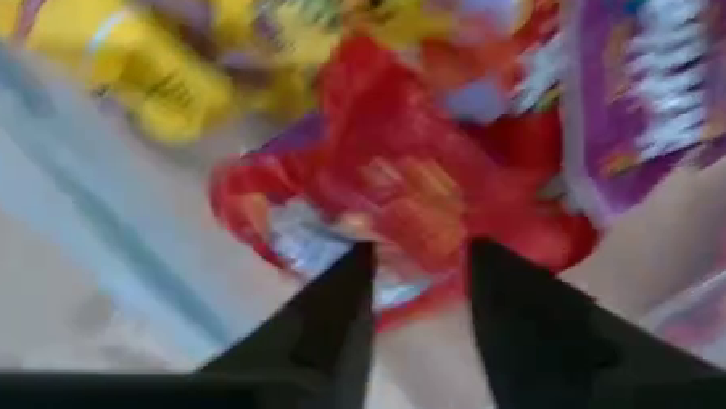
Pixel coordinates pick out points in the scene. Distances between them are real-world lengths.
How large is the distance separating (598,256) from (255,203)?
128 millimetres

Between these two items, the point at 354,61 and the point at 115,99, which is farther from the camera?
the point at 115,99

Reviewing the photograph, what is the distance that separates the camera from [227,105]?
145 mm

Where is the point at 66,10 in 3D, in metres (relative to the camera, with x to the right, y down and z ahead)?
(-0.076, -0.050, 0.132)

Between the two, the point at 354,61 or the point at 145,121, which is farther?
the point at 145,121

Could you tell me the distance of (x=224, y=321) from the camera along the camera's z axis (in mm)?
225

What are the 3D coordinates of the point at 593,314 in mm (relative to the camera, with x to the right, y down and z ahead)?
(31, 15, 70)

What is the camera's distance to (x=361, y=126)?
126 millimetres

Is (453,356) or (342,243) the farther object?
(453,356)

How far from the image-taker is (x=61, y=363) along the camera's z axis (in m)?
0.247

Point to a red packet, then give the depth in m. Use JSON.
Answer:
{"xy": [382, 181], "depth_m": 0.129}

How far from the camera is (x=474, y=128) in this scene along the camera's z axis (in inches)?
5.14

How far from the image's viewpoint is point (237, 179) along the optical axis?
13.4 cm

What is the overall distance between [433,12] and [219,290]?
0.149m

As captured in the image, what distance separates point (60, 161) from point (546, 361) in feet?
0.648

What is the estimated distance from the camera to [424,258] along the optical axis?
13.4cm

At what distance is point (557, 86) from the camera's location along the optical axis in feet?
0.398
